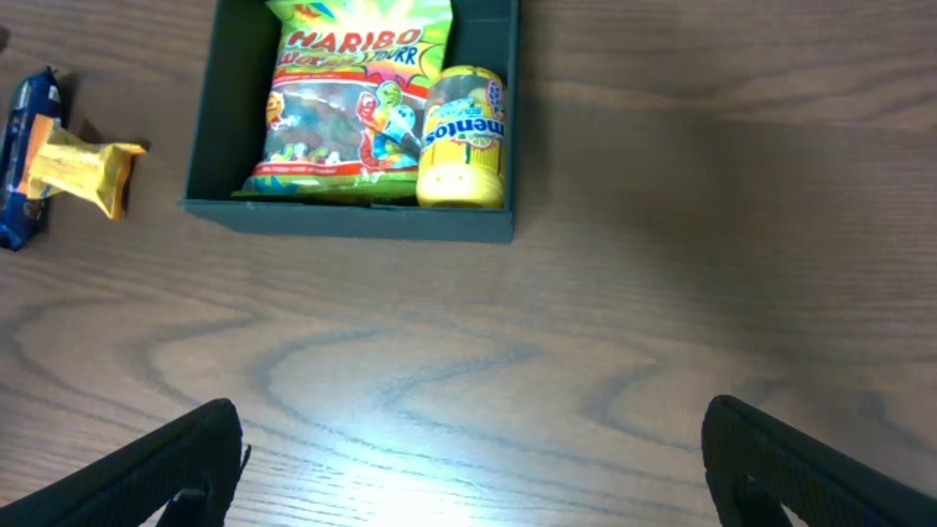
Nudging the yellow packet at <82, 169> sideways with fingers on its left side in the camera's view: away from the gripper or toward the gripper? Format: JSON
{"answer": "toward the gripper"}
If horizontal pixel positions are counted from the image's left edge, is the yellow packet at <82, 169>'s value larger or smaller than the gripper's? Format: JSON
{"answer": "smaller"}
